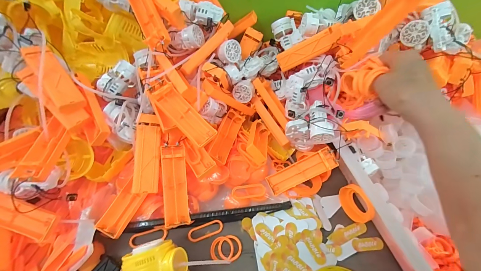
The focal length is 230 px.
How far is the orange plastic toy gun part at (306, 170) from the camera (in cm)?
36.0
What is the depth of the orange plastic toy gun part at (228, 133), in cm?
38.5
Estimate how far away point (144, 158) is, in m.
0.310
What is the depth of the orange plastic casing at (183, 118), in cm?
31.6
